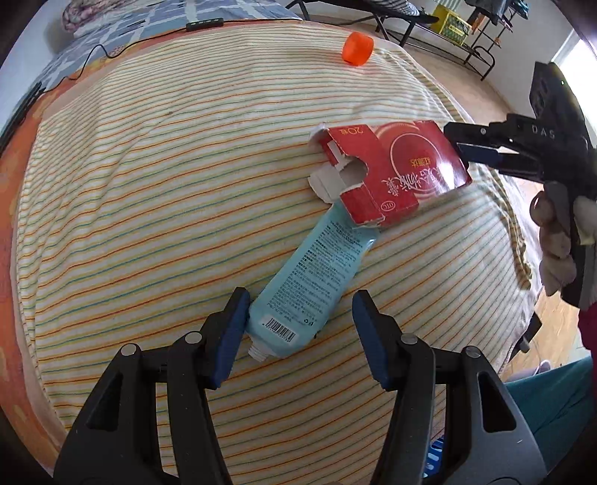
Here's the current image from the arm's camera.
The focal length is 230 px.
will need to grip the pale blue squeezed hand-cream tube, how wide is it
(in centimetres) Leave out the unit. 3.4
